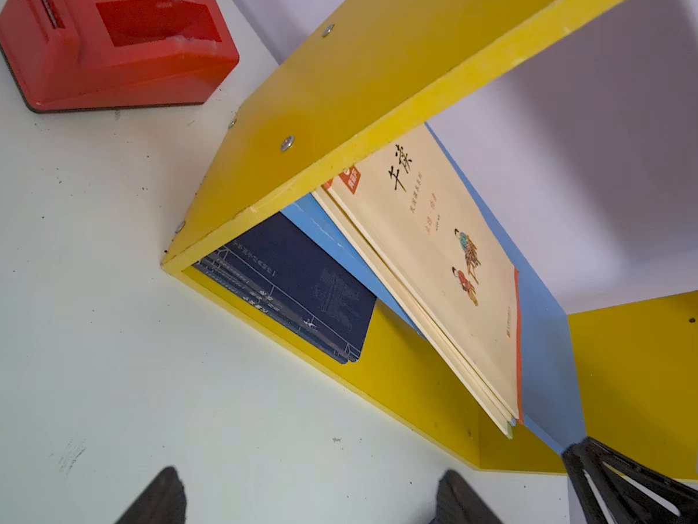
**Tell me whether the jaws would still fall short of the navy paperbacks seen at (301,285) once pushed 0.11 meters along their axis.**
yes

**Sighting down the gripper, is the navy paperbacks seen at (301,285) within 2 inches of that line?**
no

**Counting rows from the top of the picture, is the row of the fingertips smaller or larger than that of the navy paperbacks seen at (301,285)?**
larger

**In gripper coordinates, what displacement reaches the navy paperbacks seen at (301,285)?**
left by 0.007 meters / down by 0.092 meters / forward by 0.248 meters

